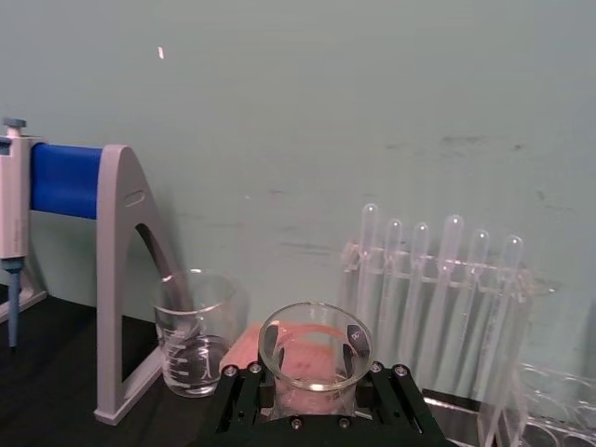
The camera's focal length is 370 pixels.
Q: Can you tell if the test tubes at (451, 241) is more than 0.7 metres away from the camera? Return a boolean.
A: False
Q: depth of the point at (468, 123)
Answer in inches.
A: 12.5 inches.
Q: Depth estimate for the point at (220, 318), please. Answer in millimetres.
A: 386 millimetres.
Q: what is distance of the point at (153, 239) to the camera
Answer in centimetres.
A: 40.3 centimetres.
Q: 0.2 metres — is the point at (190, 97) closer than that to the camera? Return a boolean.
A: False
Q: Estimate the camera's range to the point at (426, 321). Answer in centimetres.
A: 39.5 centimetres.
